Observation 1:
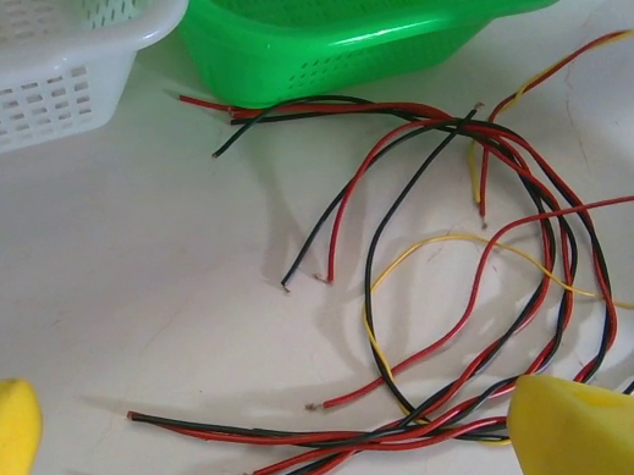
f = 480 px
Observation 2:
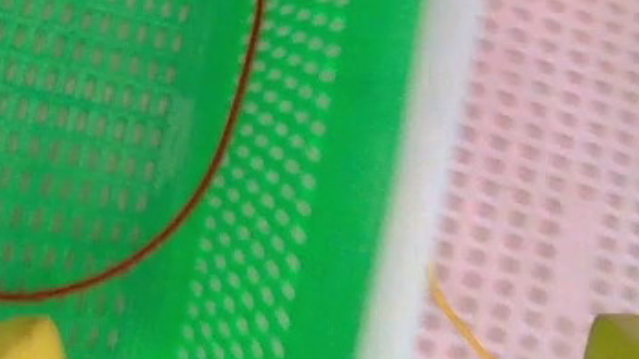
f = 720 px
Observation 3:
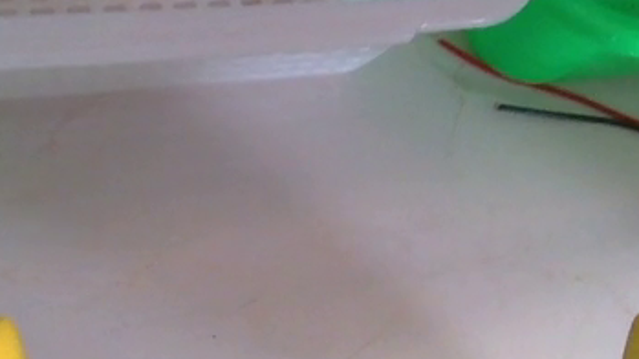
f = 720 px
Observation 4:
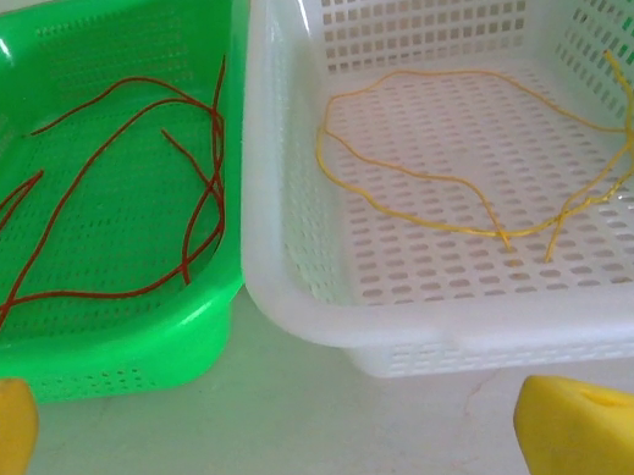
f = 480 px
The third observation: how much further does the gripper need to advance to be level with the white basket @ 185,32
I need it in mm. 130 mm.
